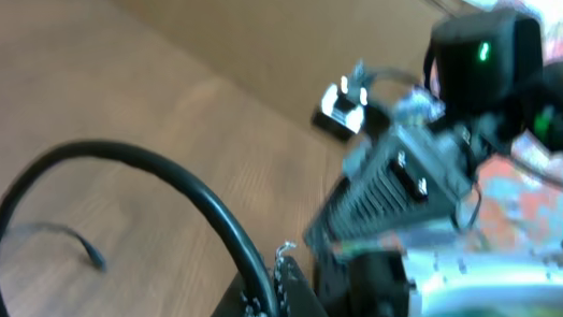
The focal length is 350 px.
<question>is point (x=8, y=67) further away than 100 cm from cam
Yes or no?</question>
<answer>No</answer>
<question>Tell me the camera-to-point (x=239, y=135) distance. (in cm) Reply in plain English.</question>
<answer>77.1 cm from the camera.</answer>
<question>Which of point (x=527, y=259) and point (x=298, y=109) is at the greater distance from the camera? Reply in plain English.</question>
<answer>point (x=298, y=109)</answer>
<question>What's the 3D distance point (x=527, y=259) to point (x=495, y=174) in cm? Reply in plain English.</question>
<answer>67.3 cm or so.</answer>
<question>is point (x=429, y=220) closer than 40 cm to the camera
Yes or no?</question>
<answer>Yes</answer>
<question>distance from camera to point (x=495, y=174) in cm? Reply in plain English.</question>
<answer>That's 100.5 cm.</answer>
